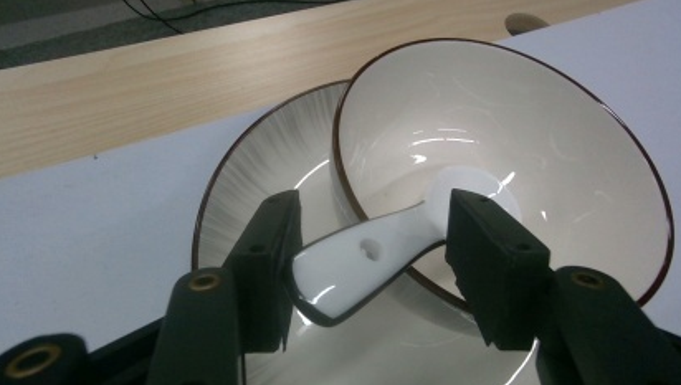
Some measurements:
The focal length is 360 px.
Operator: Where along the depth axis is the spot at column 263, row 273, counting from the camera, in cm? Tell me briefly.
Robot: The spot at column 263, row 273 has a depth from the camera of 6.8 cm.
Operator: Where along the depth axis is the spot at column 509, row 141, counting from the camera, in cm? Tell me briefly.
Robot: The spot at column 509, row 141 has a depth from the camera of 16.1 cm.
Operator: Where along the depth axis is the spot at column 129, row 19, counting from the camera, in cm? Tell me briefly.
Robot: The spot at column 129, row 19 has a depth from the camera of 118.1 cm.
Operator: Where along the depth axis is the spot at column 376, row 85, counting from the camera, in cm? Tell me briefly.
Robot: The spot at column 376, row 85 has a depth from the camera of 13.5 cm.
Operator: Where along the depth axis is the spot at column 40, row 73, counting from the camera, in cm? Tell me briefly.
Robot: The spot at column 40, row 73 has a depth from the camera of 22.6 cm.
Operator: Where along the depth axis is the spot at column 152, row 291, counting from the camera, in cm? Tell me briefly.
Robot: The spot at column 152, row 291 has a depth from the camera of 15.1 cm.
